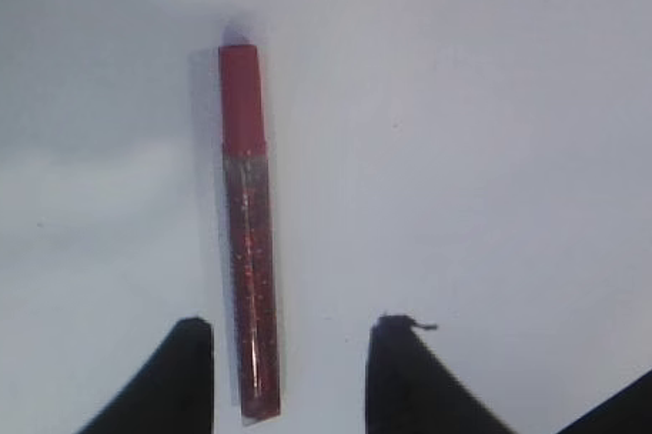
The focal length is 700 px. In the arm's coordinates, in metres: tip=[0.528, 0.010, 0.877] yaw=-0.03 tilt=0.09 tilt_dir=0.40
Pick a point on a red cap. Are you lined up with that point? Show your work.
Red cap: pixel (240, 73)
Going straight down, the gripper lands at: (260, 173)
Error right in the picture ≈ -0.006 m
Error up in the picture ≈ 0.031 m
Picture right, in the arm's axes = (cos(yaw), sin(yaw)) = (cos(-0.03), sin(-0.03)) = (1.000, -0.030)
Picture up, in the arm's axes = (-sin(yaw), cos(yaw)) = (0.030, 1.000)
Move = error right * picture right + error up * picture up = -0.006 * (1.000, -0.030) + 0.031 * (0.030, 1.000) = (-0.005, 0.031) m
Goal = tip + move = (0.528, 0.010) + (-0.005, 0.031) = (0.523, 0.041) m
Length of the move = sqrt((-0.005)^2 + 0.031^2) = 0.031 m
Lined up (within 0.02 m)? 0.031 >= 0.02, so no
